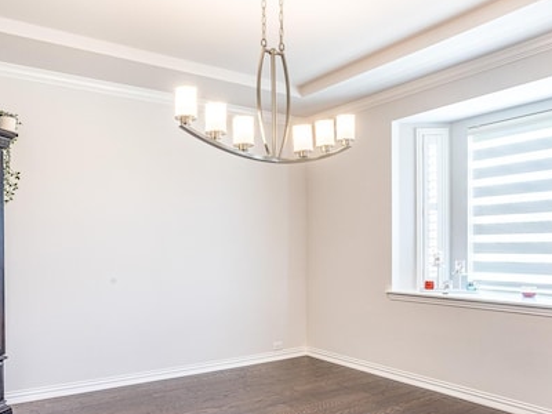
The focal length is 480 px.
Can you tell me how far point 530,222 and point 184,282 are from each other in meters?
3.02

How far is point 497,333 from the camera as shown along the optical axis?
3.92m

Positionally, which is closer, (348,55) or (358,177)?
(348,55)

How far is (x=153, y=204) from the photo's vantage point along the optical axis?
4392mm

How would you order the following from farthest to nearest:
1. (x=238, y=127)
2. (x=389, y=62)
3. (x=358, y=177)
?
1. (x=358, y=177)
2. (x=389, y=62)
3. (x=238, y=127)

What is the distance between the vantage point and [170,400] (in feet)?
12.3

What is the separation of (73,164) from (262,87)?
181 centimetres

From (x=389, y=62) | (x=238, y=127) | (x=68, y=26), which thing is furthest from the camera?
(x=389, y=62)

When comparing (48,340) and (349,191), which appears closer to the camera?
(48,340)

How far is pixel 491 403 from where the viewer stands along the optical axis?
12.7 feet

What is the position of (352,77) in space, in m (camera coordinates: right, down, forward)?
(0.64, -1.10, 4.31)

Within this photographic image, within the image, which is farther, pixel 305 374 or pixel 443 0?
pixel 305 374

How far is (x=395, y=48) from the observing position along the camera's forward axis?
3.96 meters

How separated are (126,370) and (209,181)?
1942 mm

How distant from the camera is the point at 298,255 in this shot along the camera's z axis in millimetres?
5484

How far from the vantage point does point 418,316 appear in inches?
176

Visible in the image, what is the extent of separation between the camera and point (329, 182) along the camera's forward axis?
5319 mm

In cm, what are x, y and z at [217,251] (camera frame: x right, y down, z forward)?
(-60, 45, 482)

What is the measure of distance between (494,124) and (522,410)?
2.33 meters

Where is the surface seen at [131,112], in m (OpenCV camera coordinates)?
(-1.32, -0.86, 4.31)

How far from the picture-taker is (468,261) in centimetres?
466

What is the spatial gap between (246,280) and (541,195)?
2705 mm

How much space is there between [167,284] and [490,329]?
271 cm
